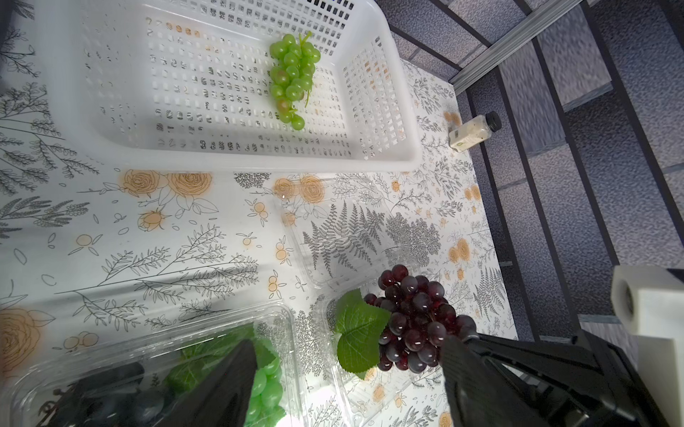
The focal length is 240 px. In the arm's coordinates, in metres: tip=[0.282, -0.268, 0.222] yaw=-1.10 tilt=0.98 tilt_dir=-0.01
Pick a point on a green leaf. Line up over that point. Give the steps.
Green leaf: at (362, 319)
Spot straight below the gripper: (236, 323)
Offset right in the image: about 0.110 m
Offset up in the image: about 0.003 m
Image right, in the arm's axes = (cos(yaw), sin(yaw)) = (cos(-1.10), sin(-1.10)) = (0.454, -0.891)
Image up, in the arm's axes = (-sin(yaw), cos(yaw)) = (0.891, 0.454)
Move = offset right * image right + offset up * image up = 0.110 * (0.454, -0.891) + 0.003 * (0.891, 0.454) = (0.053, -0.097) m
New position = tip + move = (0.282, -0.268) + (0.053, -0.097) = (0.335, -0.365) m
Distance to move = sqrt(0.053^2 + (-0.097)^2) = 0.111 m
Lined up already (within 0.02 m)? 0.111 >= 0.02, so no
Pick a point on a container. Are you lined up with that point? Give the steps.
Container: at (155, 350)
Spot straight below the gripper: (236, 323)
Offset right in the image: about -0.065 m
Offset up in the image: about -0.019 m
Image right, in the arm's axes = (cos(yaw), sin(yaw)) = (cos(-1.10), sin(-1.10)) = (0.454, -0.891)
Image up, in the arm's axes = (-sin(yaw), cos(yaw)) = (0.891, 0.454)
Move = offset right * image right + offset up * image up = -0.065 * (0.454, -0.891) + (-0.019) * (0.891, 0.454) = (-0.046, 0.049) m
New position = tip + move = (0.282, -0.268) + (-0.046, 0.049) = (0.236, -0.219) m
Distance to move = sqrt((-0.046)^2 + 0.049^2) = 0.067 m
Lined up (within 0.02 m)? 0.067 >= 0.02, so no
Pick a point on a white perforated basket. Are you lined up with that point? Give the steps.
White perforated basket: at (157, 68)
Spot straight below the gripper: (236, 323)
Offset right in the image: about -0.121 m
Offset up in the image: about 0.248 m
Image right, in the arm's axes = (cos(yaw), sin(yaw)) = (cos(-1.10), sin(-1.10)) = (0.454, -0.891)
Image up, in the arm's axes = (-sin(yaw), cos(yaw)) = (0.891, 0.454)
Move = offset right * image right + offset up * image up = -0.121 * (0.454, -0.891) + 0.248 * (0.891, 0.454) = (0.166, 0.220) m
New position = tip + move = (0.282, -0.268) + (0.166, 0.220) = (0.448, -0.048) m
Distance to move = sqrt(0.166^2 + 0.220^2) = 0.276 m
Lined up (within 0.02 m)? 0.276 >= 0.02, so no
